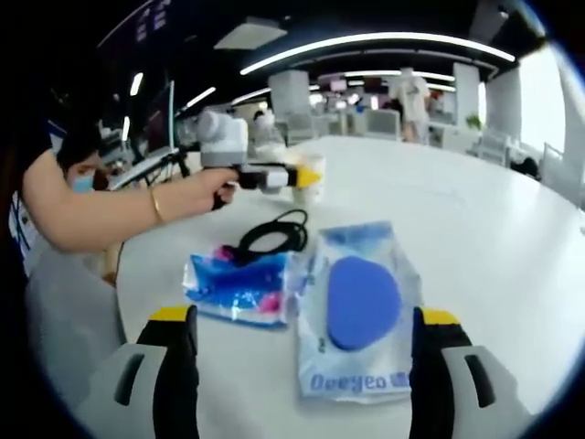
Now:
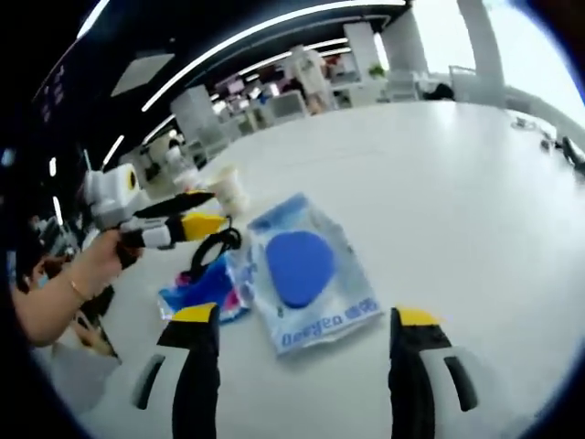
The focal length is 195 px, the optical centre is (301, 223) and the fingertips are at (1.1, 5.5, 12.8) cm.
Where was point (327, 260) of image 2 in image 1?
[393, 309]
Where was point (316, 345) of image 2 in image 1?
[349, 403]
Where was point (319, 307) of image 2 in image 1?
[366, 359]
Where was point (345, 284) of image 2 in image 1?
[402, 344]
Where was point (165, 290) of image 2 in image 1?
[199, 257]
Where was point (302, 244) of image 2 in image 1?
[372, 278]
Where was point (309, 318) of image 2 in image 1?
[351, 368]
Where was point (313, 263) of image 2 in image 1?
[377, 306]
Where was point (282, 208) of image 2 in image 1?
[366, 229]
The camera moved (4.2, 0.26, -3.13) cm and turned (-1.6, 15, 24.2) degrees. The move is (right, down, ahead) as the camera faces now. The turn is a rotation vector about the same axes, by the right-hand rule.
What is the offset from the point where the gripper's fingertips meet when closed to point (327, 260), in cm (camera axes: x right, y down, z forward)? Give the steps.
In image 1: (393, 309)
Lens distortion: too large to triangulate
Depth ≈ 20.8 cm
Right of the camera ≈ 2.8 cm
Down from the camera ≈ 4.1 cm
From the fingertips = (right, down, depth) − fingertips = (2.8, 4.1, 20.8) − (1.1, 5.5, 12.8) = (1.7, -1.4, 8.0) cm
Would the fingertips close on that exact spot? no
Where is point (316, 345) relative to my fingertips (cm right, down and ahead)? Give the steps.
In image 1: (349, 403)
Lens distortion: too large to triangulate
Depth ≈ 15.2 cm
Right of the camera ≈ 1.3 cm
Down from the camera ≈ 11.2 cm
From the fingertips = (right, down, depth) − fingertips = (1.3, 11.2, 15.2) − (1.1, 5.5, 12.8) = (0.2, 5.7, 2.4) cm
Would the fingertips close on that exact spot? no
